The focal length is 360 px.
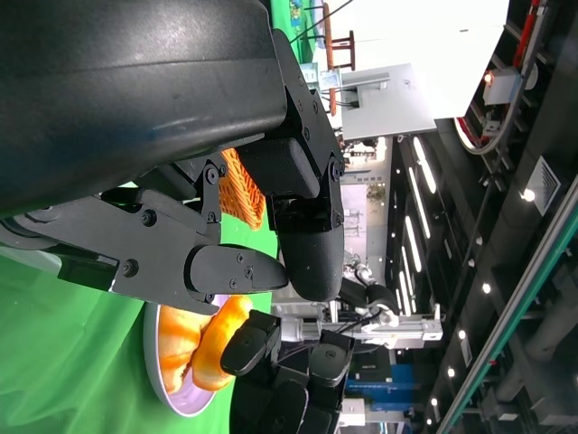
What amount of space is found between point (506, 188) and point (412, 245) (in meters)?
2.053

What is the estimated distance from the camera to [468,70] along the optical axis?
200.7 centimetres

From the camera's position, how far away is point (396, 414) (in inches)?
244.05

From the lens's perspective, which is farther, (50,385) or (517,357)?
(517,357)

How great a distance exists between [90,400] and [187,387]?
0.151 m

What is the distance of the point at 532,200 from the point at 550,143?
2.172 ft

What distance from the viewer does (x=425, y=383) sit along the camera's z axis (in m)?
6.378

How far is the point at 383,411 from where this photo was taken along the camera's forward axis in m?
6.227

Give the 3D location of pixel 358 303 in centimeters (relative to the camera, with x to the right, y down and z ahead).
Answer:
(37.3, 49.8, 206.3)

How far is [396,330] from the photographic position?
2646 mm

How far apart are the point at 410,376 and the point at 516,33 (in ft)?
18.629

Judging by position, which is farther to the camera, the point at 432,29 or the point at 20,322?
the point at 432,29

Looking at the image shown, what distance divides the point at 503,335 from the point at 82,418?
18.343 ft

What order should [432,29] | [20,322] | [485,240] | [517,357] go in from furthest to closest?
1. [485,240]
2. [517,357]
3. [432,29]
4. [20,322]

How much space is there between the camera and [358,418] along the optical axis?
5.687 meters

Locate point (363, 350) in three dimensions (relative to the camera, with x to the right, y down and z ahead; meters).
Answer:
(0.546, 1.055, 2.808)

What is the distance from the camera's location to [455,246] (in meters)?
6.197

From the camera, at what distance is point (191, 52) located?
6.6 centimetres

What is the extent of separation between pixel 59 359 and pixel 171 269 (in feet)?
0.661

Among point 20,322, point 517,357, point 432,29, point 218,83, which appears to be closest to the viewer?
point 218,83

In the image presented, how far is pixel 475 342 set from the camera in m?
5.754

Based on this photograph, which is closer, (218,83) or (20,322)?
(218,83)

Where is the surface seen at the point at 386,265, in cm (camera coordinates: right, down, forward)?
(178.6, 91.9, 686.6)
